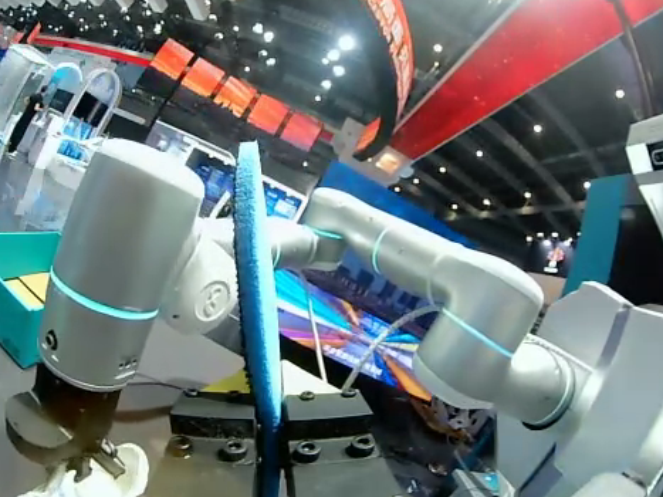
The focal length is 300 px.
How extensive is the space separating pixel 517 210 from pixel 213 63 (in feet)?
26.270

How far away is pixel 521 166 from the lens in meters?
5.259

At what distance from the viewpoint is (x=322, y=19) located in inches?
154.96

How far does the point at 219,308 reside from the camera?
26.9 centimetres

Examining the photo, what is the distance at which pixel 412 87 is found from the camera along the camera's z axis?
16.379ft

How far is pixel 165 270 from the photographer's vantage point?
192 millimetres

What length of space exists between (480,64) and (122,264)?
4.898 metres

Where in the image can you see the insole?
[253,311]

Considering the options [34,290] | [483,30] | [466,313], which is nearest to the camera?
[466,313]

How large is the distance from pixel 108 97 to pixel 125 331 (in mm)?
6468

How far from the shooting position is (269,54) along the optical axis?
17.413 ft

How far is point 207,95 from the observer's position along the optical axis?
547.9 centimetres

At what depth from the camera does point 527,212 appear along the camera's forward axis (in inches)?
247.53

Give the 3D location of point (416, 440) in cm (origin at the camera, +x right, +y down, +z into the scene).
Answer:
(92.8, 188.5, 247.4)

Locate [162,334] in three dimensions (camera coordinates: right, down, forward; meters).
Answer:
(-0.508, 0.267, 0.789)

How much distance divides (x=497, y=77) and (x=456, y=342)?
15.473ft

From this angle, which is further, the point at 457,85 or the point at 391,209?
the point at 457,85

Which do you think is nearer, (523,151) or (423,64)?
(423,64)
